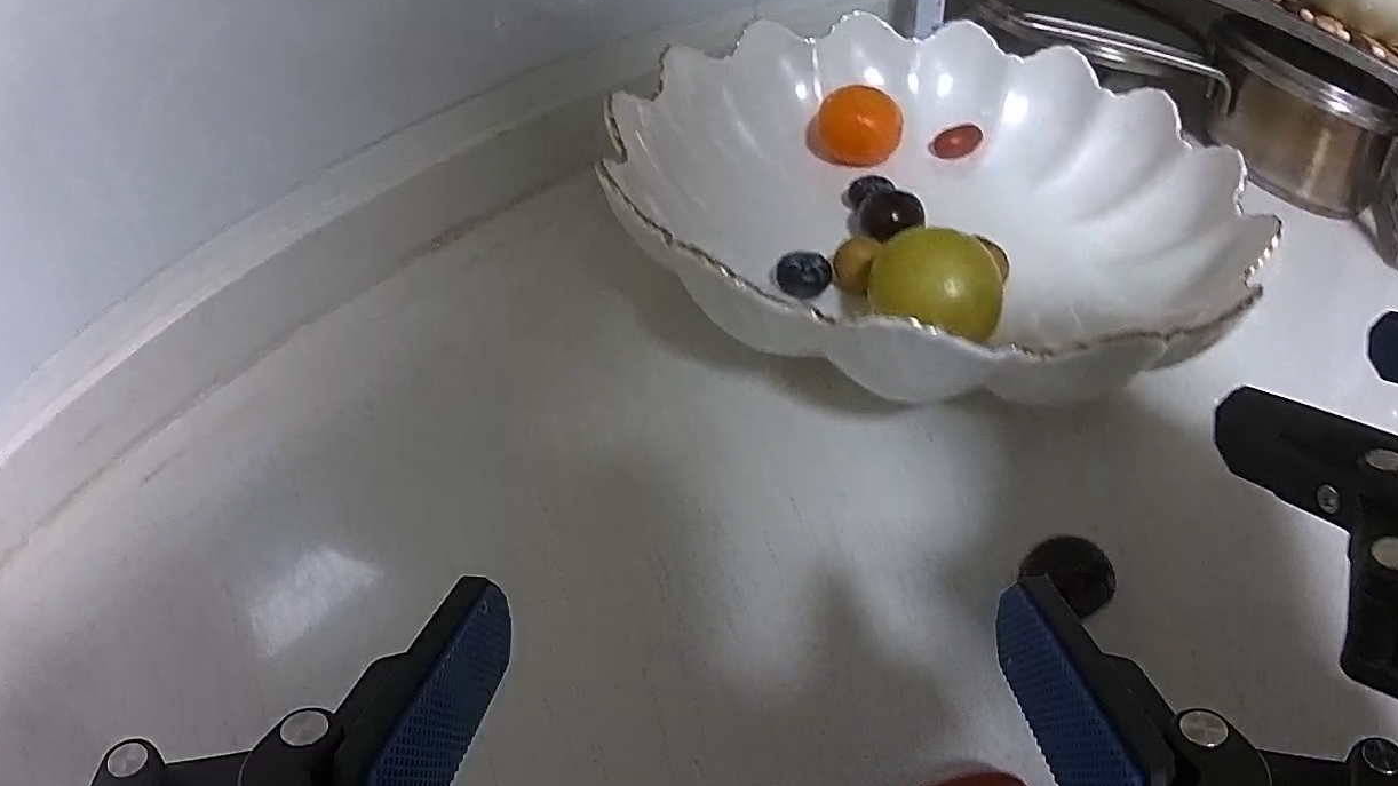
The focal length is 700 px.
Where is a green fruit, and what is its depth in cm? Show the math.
Location: (935, 276)
Endpoints: (874, 258), (1001, 296)
Size in the image = √((1001 - 874)² + (296 - 258)²) = 133 px
Actual size ≈ 4.6 cm
Depth = focal length · actual size / size in the image = 700 · 4.6 / 133 = 24.2 cm
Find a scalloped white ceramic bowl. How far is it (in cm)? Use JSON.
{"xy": [1119, 224], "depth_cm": 30.2}
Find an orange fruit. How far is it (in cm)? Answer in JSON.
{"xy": [859, 121], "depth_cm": 32.9}
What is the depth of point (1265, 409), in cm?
11.0
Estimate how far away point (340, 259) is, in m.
0.292
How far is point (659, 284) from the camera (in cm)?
30.0
